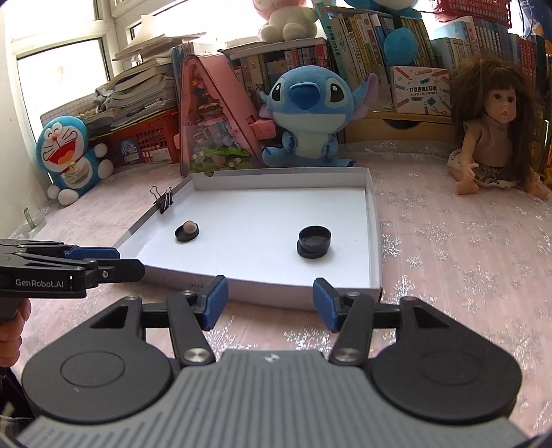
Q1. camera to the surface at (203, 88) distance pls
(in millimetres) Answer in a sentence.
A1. The surface at (203, 88) lies at roughly 413 millimetres from the camera.

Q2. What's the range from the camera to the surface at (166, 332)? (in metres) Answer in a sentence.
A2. The surface at (166, 332) sits 0.208 metres from the camera.

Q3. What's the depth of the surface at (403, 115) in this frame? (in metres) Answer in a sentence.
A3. The surface at (403, 115) has a depth from the camera of 0.426 metres.

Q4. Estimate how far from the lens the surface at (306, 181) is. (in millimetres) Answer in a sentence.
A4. The surface at (306, 181) has a depth from the camera of 390 millimetres.

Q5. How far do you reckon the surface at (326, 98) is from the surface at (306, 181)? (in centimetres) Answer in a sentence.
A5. From the surface at (326, 98) to the surface at (306, 181) it is 13.8 centimetres.

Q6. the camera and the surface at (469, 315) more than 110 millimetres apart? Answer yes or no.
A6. yes

